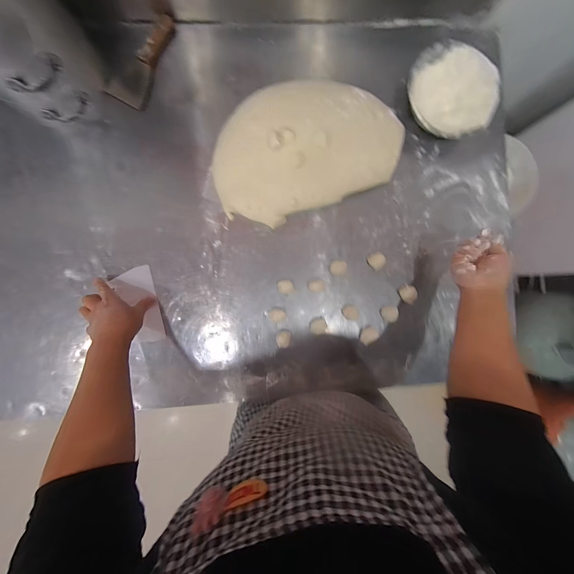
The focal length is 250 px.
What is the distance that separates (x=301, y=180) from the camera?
0.47m

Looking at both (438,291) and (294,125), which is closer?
(294,125)

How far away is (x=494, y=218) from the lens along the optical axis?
1.779 ft

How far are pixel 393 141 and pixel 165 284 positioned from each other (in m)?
0.54

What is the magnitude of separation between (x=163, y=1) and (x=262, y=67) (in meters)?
0.26

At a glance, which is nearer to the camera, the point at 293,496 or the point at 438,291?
the point at 293,496

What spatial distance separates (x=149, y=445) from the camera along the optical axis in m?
0.54

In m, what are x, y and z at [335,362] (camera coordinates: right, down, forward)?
(0.100, 0.155, 0.510)

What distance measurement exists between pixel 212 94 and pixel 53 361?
28.38 inches

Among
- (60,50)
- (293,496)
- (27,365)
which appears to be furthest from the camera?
(27,365)

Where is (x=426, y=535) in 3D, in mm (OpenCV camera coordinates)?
(97, 173, 173)

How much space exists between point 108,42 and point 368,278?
70.9 cm

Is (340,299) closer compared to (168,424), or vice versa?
(340,299)

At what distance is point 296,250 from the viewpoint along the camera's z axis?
0.52 m

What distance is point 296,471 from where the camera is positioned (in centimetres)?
23.5

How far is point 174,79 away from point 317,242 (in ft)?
1.64

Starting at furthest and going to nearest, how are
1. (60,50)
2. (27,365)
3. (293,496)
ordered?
(27,365), (60,50), (293,496)

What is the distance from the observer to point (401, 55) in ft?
2.03

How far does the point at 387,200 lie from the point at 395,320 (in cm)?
25.5

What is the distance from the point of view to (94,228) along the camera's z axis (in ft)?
1.64

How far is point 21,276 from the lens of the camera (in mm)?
480

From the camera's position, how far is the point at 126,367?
1.259 feet

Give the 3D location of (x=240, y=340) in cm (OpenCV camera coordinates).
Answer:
(-9.6, 11.1, 51.3)
